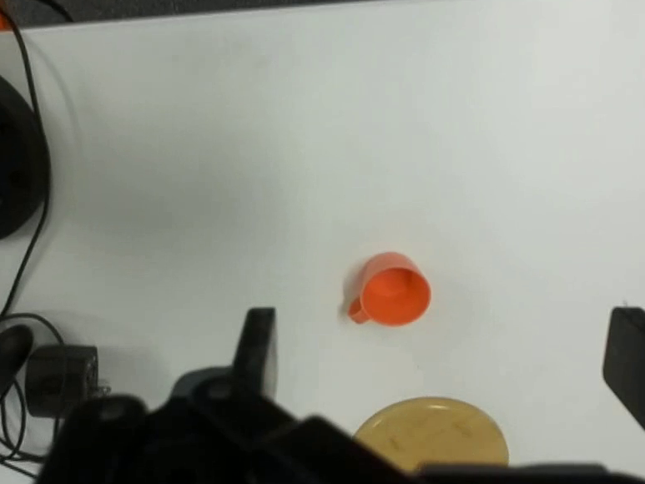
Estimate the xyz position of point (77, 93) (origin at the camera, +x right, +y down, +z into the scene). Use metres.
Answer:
(-0.195, -0.118, 0.488)

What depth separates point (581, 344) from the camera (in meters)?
0.566

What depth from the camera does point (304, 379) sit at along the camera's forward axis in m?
0.592

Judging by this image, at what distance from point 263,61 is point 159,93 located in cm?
8.8

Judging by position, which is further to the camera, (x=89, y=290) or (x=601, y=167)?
(x=89, y=290)

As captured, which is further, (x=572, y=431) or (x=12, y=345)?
(x=572, y=431)

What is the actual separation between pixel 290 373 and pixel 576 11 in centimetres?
39.0

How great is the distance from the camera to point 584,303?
545 mm

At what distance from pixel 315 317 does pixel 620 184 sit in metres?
0.280

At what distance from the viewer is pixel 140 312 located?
57.9cm

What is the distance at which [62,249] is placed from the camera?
1.816ft

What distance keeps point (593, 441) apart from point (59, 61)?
0.608 meters

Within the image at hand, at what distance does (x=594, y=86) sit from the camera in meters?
0.457

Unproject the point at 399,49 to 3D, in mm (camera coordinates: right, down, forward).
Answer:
(56, -140, 447)

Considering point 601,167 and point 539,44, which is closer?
point 539,44

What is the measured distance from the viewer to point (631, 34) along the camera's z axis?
440 millimetres

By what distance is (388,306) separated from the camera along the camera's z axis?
54.4 centimetres
